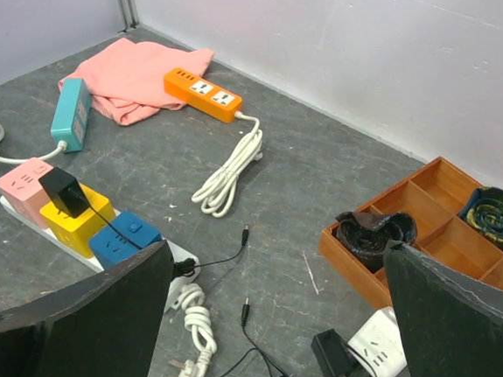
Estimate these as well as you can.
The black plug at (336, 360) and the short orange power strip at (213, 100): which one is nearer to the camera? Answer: The black plug.
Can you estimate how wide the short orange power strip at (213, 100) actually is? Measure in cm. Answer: Looks like 5.4 centimeters.
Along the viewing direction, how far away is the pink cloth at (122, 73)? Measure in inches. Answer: About 29.9 inches from the camera.
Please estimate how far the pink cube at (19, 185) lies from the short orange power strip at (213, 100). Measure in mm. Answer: approx 348 millimeters
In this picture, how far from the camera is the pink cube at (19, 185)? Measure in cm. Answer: I'd estimate 46.5 centimeters.
